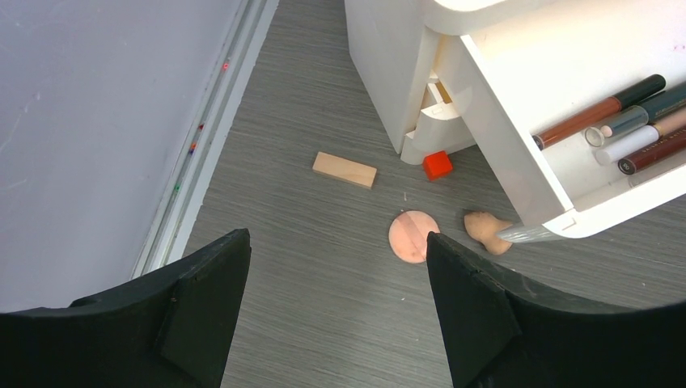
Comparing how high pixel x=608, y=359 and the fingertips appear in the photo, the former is lower.
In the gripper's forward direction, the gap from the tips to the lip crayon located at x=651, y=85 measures 142 mm.
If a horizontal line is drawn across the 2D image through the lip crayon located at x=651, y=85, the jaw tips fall below it.
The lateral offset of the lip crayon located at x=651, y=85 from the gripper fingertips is 227 mm to the right.
